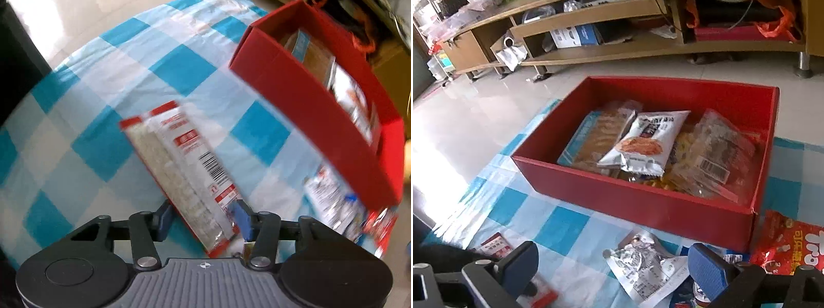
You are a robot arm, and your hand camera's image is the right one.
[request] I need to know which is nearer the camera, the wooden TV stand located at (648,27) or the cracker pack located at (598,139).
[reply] cracker pack
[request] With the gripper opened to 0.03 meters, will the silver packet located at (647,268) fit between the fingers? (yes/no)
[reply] No
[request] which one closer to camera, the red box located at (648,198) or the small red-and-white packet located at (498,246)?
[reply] red box
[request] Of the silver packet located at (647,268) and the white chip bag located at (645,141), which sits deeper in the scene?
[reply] white chip bag
